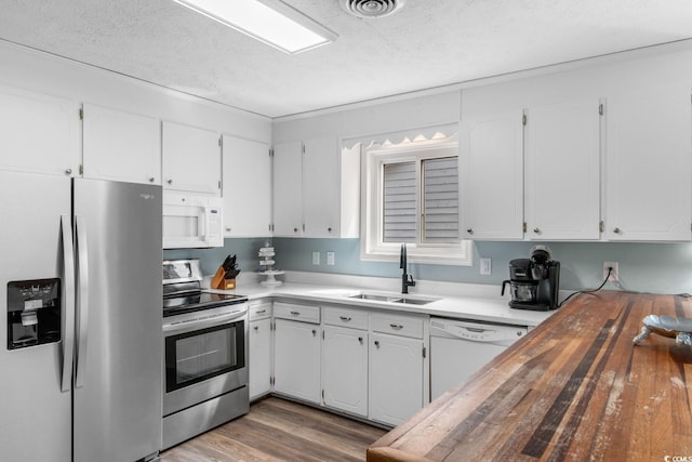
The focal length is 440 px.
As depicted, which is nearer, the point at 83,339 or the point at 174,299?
the point at 83,339

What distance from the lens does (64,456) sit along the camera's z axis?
2111 millimetres

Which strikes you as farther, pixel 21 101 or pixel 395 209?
pixel 395 209

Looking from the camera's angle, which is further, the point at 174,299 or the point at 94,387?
the point at 174,299

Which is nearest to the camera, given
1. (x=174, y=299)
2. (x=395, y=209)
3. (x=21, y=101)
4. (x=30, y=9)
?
(x=30, y=9)

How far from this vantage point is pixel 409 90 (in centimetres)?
323

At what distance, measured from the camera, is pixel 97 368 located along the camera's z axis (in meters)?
2.23

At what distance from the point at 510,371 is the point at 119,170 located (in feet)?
9.00

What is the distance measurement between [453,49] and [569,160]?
0.97 meters

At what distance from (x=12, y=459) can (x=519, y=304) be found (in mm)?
2718

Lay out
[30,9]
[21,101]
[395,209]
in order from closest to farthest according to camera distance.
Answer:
[30,9], [21,101], [395,209]

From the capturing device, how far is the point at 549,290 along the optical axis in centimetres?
266

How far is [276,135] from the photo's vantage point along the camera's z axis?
161 inches

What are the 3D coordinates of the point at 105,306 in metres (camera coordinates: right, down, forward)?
(-1.23, 0.39, 2.25)

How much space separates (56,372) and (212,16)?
1818 millimetres

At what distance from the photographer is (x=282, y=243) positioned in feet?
14.3

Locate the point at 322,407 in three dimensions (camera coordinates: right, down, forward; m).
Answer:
(-0.18, 1.34, 3.34)

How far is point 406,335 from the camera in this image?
9.58 feet

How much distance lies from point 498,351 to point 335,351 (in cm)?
120

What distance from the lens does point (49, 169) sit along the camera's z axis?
257 centimetres

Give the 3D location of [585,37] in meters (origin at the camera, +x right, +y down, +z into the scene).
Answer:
(1.26, -1.02, 2.33)

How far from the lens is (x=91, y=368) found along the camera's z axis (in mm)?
2205

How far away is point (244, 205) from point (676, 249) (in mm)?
3101
